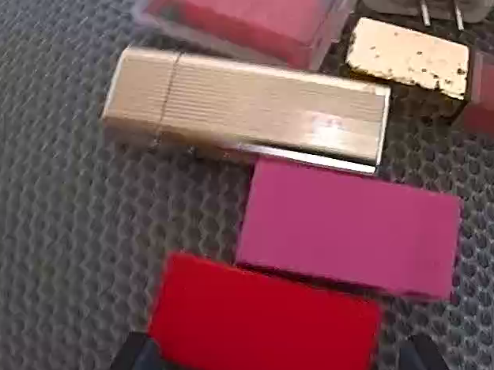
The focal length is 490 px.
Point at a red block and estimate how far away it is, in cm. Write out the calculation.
Pixel: (267, 334)
Edges: (156, 303), (370, 360)
Size in the image = √((370 − 156)² + (360 − 303)²) = 221 px
Actual size ≈ 6.2 cm
Depth = focal length × actual size ÷ size in the image = 490 × 6.2 ÷ 221 = 13.7 cm
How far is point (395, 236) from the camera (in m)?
0.134
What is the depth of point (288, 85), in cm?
14.6
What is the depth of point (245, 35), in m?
0.155
